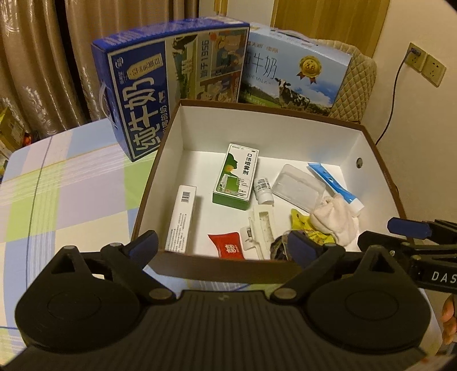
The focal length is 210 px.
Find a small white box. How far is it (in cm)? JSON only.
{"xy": [176, 240], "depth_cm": 26.0}
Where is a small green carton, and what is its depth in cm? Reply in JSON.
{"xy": [234, 186], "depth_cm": 33.0}
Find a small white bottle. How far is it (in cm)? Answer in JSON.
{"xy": [262, 189], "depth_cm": 33.8}
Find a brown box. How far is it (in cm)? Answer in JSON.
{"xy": [200, 130], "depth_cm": 37.2}
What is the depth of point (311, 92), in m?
0.395
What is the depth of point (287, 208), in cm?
35.0
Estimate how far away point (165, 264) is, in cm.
21.1
